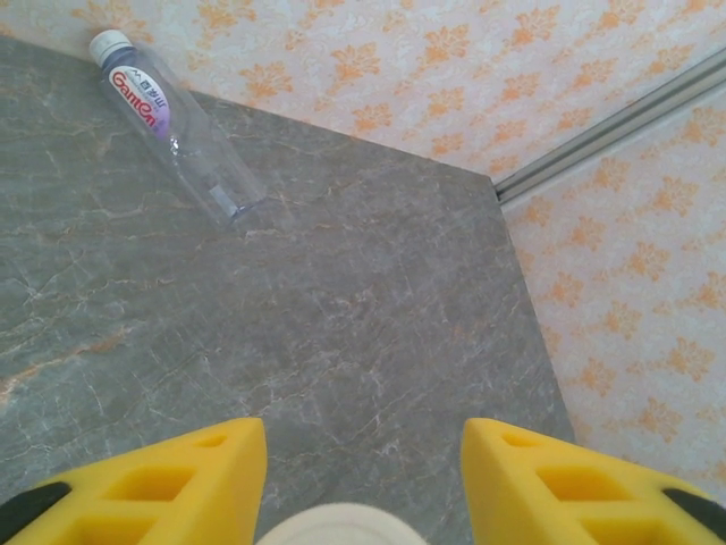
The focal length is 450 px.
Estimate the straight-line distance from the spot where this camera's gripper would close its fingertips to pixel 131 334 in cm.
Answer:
28.6

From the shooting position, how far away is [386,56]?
45.9 cm

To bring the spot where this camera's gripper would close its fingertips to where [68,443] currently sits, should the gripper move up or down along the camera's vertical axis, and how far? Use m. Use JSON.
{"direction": "down", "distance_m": 0.073}

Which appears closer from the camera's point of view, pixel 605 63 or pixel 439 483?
pixel 439 483

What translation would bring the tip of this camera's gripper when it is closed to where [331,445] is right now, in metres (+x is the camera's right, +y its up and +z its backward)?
(-0.024, -0.118, -0.301)

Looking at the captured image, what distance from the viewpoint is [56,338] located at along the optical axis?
296 mm

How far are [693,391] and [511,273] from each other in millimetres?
278

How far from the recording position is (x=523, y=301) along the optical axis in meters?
0.683

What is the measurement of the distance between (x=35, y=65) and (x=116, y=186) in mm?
114

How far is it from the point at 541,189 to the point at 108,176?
25.60 inches

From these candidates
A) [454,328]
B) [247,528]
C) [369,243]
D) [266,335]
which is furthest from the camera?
[454,328]

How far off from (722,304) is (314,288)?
0.516m

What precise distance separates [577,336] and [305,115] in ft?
1.730

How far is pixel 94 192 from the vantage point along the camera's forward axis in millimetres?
346

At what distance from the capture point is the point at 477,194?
71.4 centimetres

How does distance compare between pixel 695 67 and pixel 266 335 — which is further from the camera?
pixel 695 67

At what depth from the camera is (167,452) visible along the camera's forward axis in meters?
0.074

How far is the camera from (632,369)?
0.635m

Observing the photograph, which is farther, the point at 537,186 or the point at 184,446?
the point at 537,186

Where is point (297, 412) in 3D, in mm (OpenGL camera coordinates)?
(-52, -120, -385)

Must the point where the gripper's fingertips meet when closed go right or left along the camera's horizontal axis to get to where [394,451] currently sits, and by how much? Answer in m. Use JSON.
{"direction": "right", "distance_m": 0.035}

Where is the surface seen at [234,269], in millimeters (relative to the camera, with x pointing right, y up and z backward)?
(-110, 3, -397)

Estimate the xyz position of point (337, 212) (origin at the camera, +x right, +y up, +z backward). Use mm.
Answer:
(-22, 68, -502)

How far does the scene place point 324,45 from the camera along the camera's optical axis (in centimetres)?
43.1

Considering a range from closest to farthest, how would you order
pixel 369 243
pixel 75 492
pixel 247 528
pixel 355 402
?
1. pixel 75 492
2. pixel 247 528
3. pixel 355 402
4. pixel 369 243

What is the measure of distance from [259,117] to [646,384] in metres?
0.621

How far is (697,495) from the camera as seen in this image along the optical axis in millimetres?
62
